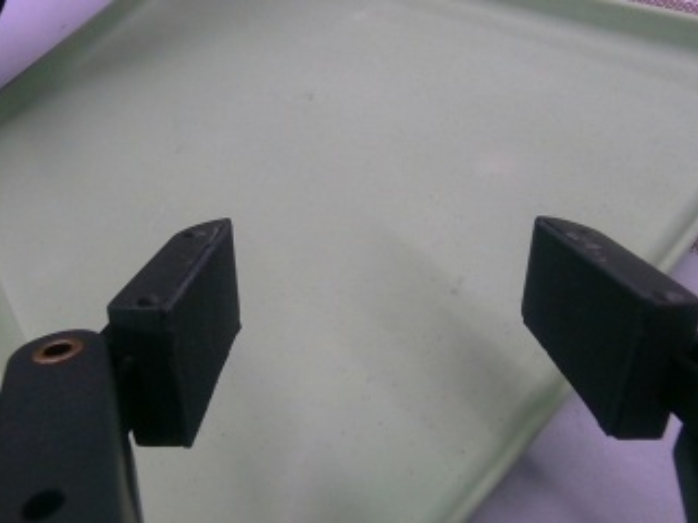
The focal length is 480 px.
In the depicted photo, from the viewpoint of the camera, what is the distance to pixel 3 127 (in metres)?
0.31

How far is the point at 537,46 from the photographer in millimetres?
196

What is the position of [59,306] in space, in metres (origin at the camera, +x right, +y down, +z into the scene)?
(-0.127, 0.020, 0.208)

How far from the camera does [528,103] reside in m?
0.18

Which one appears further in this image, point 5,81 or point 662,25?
point 5,81

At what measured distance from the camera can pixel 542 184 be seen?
162 mm

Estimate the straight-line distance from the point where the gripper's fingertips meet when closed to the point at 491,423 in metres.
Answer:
0.05

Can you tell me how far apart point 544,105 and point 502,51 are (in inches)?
1.52

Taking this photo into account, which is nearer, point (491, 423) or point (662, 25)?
point (491, 423)

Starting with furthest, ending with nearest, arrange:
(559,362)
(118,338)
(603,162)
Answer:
(603,162)
(559,362)
(118,338)

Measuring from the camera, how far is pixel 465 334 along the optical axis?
143 mm

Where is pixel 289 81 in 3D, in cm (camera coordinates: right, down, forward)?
(-3.0, -9.1, 23.9)

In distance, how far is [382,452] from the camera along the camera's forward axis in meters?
0.13

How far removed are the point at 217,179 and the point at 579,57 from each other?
16.1 centimetres

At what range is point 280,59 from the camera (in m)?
0.25

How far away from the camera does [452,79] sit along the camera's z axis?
7.95 inches

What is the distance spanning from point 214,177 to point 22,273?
0.11 meters

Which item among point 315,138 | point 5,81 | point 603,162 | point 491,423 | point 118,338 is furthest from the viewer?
point 5,81

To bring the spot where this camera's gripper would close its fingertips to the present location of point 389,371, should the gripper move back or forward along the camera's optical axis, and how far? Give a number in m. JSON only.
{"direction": "forward", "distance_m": 0.033}

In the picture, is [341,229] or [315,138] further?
[315,138]

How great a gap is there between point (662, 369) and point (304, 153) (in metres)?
0.16

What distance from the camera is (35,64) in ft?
1.05

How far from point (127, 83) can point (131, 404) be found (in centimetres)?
27.2

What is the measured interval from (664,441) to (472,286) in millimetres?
63

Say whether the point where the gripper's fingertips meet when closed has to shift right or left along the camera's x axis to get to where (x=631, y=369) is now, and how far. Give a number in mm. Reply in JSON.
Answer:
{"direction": "right", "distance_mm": 36}

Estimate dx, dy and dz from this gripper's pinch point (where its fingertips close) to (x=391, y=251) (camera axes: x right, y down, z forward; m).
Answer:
(0.006, -0.010, 0.055)

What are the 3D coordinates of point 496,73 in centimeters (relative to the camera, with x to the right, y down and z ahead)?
(6.1, -7.8, 19.6)
